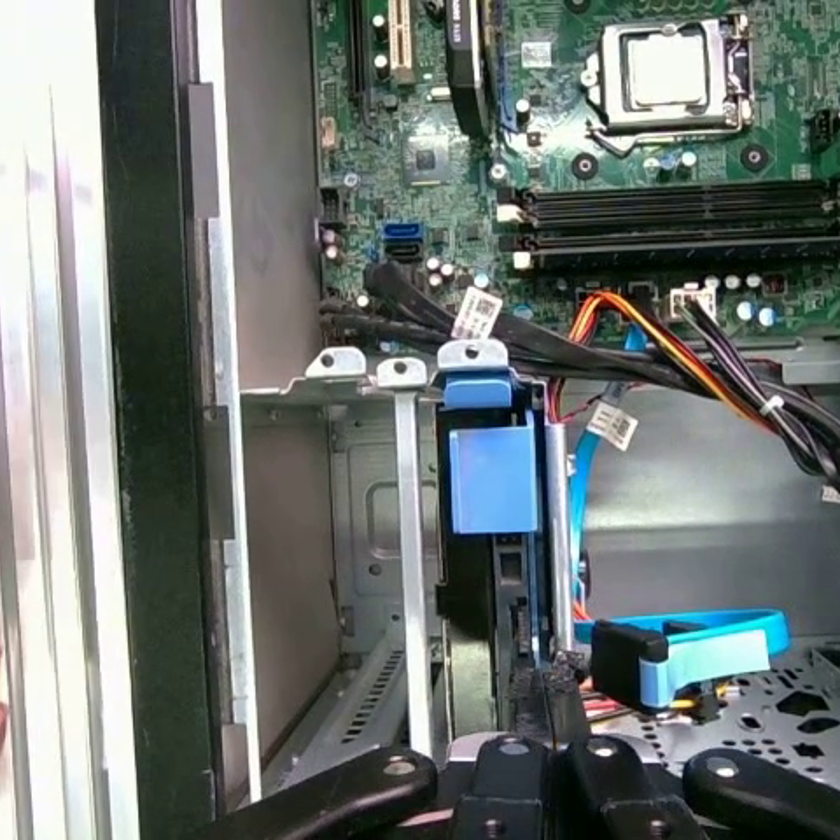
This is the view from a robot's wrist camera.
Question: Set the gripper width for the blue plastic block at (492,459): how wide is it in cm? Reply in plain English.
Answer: Looks like 2.1 cm.

